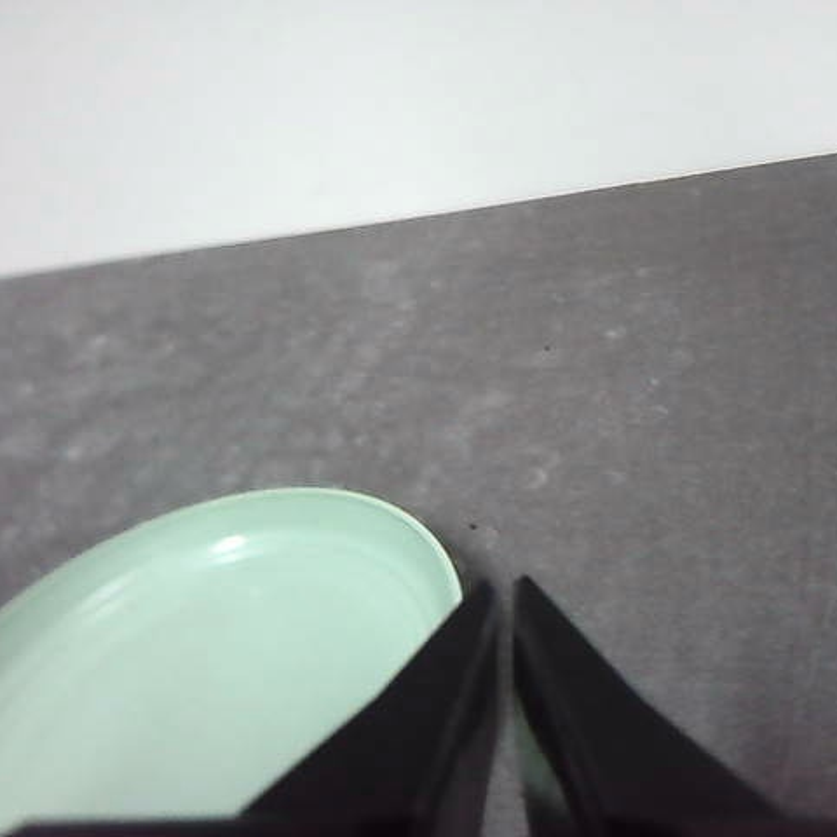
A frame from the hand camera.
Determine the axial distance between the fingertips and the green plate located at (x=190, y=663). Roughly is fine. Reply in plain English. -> The gripper's remaining advance to be level with the green plate located at (x=190, y=663) is 6 inches.
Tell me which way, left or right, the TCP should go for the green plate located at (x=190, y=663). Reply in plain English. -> Measured against the claw, the green plate located at (x=190, y=663) lies left.
